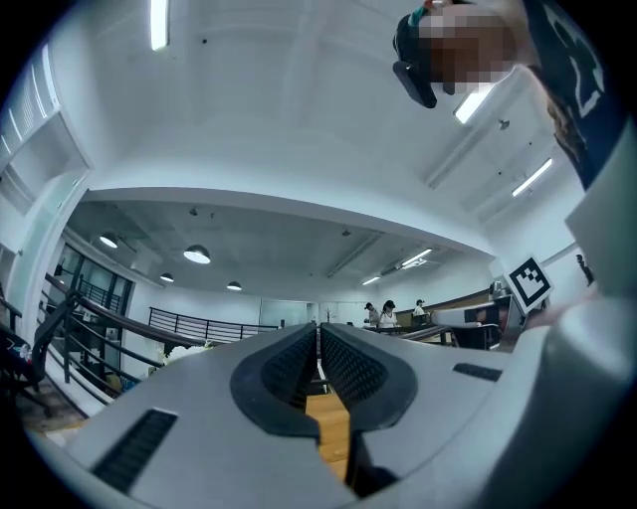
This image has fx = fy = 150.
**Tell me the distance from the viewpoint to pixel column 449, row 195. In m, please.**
2.773 meters

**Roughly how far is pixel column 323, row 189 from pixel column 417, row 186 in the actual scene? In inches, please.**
78.4 inches

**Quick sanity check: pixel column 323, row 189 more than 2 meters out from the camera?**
No

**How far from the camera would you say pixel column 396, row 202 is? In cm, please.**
179.2 centimeters

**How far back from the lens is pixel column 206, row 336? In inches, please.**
205.3 inches

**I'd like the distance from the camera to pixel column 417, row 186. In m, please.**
2.291 meters

